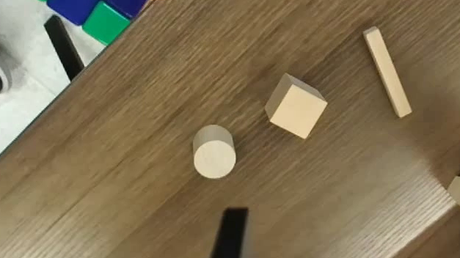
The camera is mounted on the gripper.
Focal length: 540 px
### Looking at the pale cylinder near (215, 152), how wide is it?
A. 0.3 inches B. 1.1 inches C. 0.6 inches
B. 1.1 inches

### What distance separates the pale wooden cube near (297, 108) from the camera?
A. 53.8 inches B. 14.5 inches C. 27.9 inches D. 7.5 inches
B. 14.5 inches

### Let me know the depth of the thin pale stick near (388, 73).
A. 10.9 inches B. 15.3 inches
B. 15.3 inches

